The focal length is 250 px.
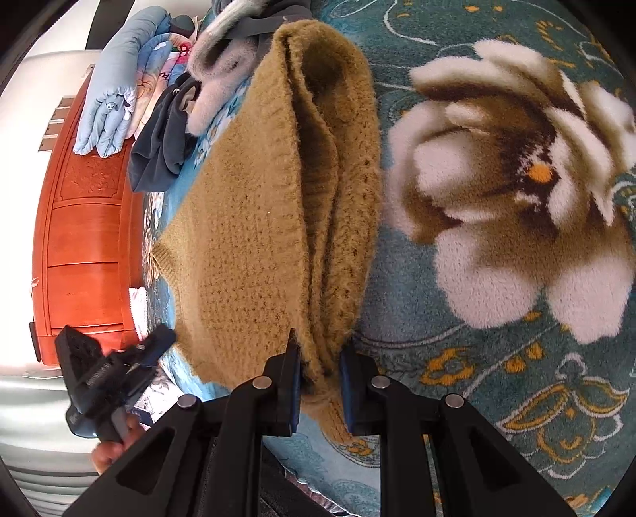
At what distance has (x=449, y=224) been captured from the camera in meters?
0.095

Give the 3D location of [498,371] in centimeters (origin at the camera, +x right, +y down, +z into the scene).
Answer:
(8.1, 4.4, 8.0)

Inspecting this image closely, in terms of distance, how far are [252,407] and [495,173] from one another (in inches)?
5.08

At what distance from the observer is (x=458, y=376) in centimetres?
9.3

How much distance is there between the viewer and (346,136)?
0.120m

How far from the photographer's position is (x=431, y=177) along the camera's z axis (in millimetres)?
99

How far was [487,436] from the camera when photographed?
0.150 feet

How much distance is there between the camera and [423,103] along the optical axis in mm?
96

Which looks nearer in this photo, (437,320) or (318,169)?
(437,320)

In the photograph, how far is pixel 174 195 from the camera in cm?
45.7

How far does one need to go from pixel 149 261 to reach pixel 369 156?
2.749 ft

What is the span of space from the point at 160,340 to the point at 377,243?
0.708 feet

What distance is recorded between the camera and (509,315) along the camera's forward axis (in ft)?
0.256

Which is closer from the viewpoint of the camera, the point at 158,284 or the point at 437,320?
the point at 437,320

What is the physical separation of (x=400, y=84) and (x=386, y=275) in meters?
0.113

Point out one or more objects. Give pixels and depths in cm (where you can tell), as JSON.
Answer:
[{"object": "mustard knit sweater", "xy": [254, 238]}, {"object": "floral blanket", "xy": [516, 358], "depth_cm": 7.4}]

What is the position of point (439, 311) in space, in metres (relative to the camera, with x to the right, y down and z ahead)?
(0.056, 0.017, 0.101)

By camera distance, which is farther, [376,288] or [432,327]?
[376,288]
